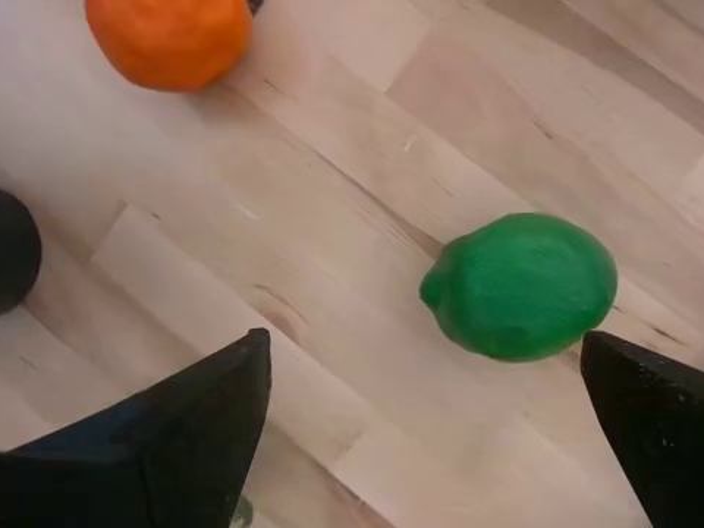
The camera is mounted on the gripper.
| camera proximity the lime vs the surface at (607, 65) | lime |
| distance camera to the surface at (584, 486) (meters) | 0.244 |
